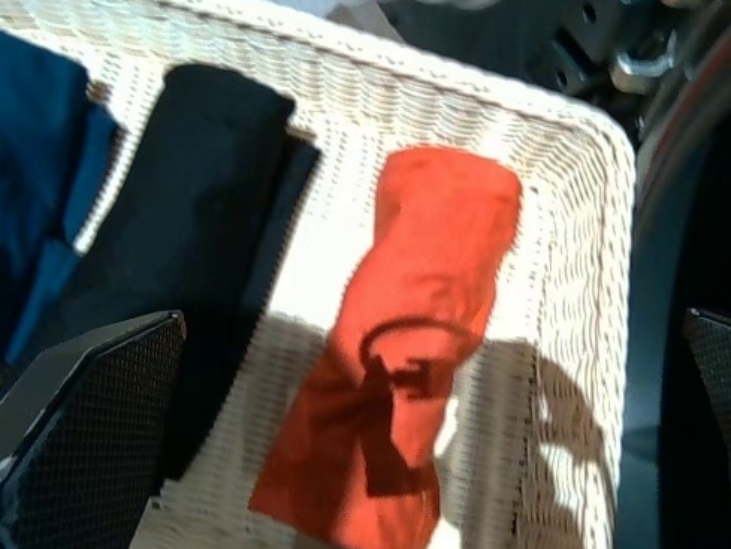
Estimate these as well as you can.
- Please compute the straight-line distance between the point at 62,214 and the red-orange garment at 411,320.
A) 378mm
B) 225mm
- B
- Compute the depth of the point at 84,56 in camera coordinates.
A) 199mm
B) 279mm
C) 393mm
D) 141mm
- C
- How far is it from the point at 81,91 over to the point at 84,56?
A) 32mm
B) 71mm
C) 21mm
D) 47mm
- D
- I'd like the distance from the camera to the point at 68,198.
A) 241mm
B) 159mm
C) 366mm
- C
